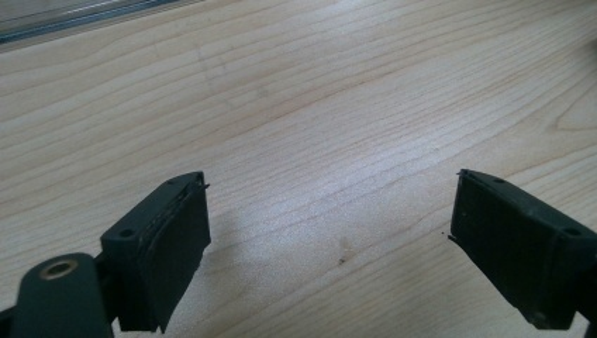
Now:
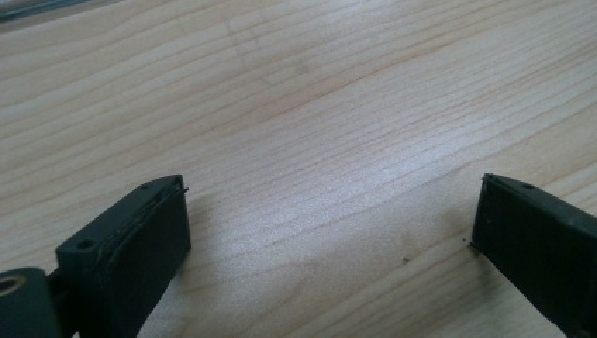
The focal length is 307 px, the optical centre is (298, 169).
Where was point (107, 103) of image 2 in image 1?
[88, 122]
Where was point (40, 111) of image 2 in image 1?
[26, 129]
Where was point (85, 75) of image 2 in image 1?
[68, 96]
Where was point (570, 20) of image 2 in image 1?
[497, 53]
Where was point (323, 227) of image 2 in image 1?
[273, 233]
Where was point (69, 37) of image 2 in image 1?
[54, 60]
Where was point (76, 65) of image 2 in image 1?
[60, 86]
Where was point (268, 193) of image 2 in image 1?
[227, 203]
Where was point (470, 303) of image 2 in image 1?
[394, 297]
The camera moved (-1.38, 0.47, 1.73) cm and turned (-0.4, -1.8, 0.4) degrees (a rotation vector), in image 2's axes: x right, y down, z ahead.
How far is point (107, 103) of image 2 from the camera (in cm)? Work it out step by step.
Same point in image 1: (88, 122)
Lens distortion: small
With the camera's turn undone = (88, 122) rotated by (0.4, 1.8, -0.4) degrees = (101, 122)
Parallax in y = 122 − 103 = 19 px
Pixels from centre = 122 − 169 = -47 px
Depth = (focal length × move down − pixels from centre × move ahead) / parallax = (307 × 0.47 − (-47) × 1.73) / 19 = (144.29 − (-81.31)) / 19 = 225.6 / 19 = 11.9 cm
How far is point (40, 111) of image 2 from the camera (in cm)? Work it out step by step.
Same point in image 1: (26, 129)
Lens distortion: small
With the camera's turn undone = (26, 129) rotated by (0.4, 1.8, -0.4) degrees = (42, 130)
Parallax in y = 130 − 111 = 19 px
Pixels from centre = 130 − 169 = -39 px
Depth = (focal length × move down − pixels from centre × move ahead) / parallax = (307 × 0.47 − (-39) × 1.73) / 19 = (144.29 − (-67.47)) / 19 = 211.76 / 19 = 11.1 cm
